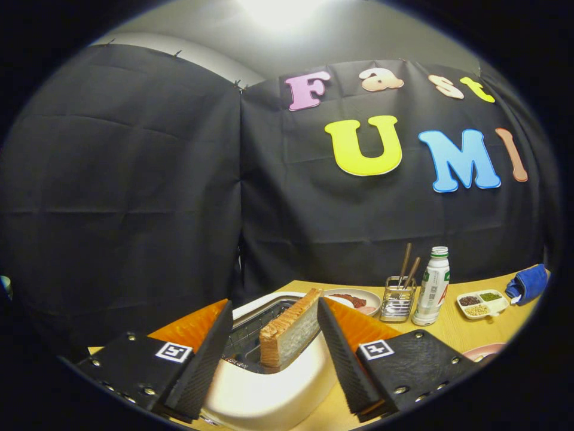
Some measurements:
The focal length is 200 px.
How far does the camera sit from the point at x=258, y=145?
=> about 391 millimetres
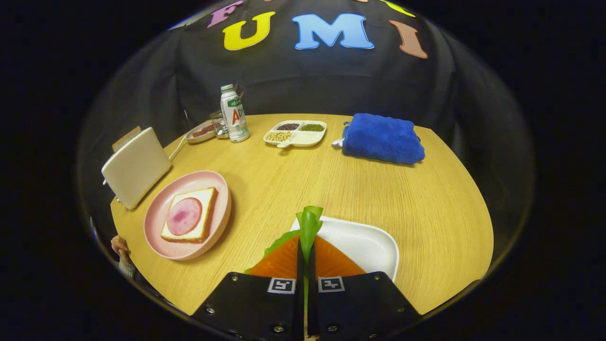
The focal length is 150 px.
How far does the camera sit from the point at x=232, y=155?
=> about 164 millimetres
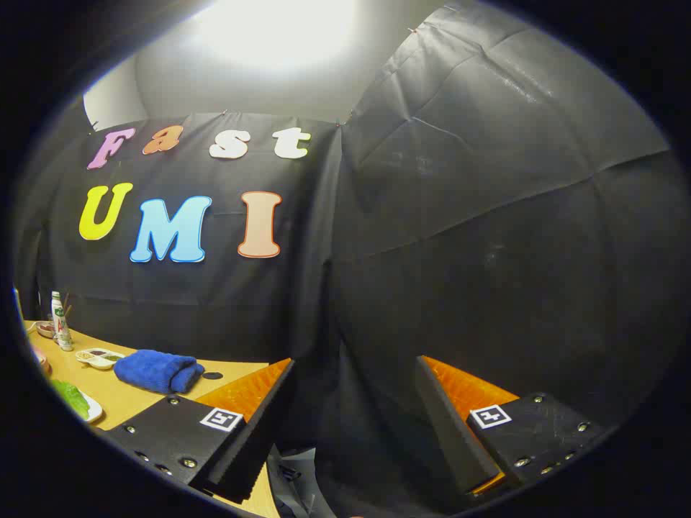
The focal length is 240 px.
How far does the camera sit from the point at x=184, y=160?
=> about 325 millimetres
